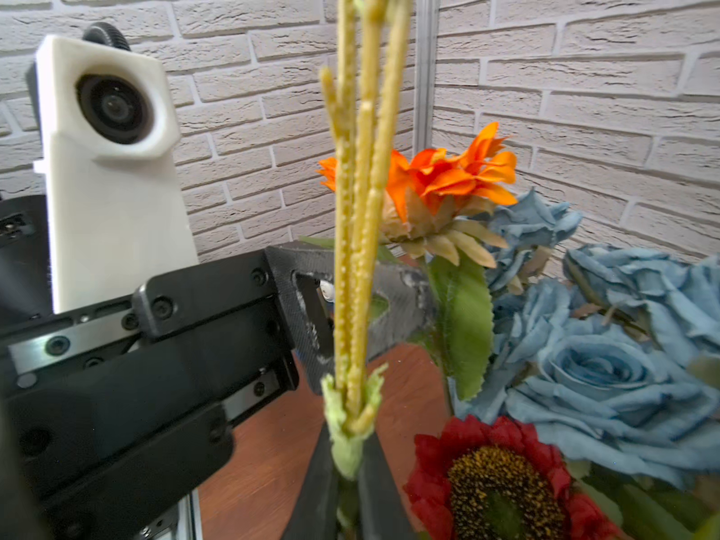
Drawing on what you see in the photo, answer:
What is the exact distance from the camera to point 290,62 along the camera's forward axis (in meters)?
0.589

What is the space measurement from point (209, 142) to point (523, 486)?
65.6 centimetres

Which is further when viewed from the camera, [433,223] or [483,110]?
[483,110]

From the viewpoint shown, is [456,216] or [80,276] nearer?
[80,276]

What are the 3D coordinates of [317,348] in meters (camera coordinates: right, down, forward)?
(-0.019, 0.031, 0.127)

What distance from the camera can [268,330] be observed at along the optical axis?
0.443ft

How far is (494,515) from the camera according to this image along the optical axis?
0.157m

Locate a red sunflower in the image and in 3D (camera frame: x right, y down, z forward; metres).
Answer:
(498, 482), at (0.071, 0.103, 0.163)

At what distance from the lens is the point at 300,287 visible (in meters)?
0.126

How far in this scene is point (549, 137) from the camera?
573 mm

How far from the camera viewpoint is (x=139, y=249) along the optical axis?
0.109 m

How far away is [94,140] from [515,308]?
0.201 m

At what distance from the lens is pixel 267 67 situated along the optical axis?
0.571 metres

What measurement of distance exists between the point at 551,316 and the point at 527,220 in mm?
64

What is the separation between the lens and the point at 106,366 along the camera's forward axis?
9.0cm

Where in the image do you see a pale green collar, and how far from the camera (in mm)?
(346,444), 62 mm

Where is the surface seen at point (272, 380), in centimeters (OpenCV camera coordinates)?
(-4.0, 4.7, 13.7)

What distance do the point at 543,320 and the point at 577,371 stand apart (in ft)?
0.086

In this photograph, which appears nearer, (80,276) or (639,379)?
(80,276)
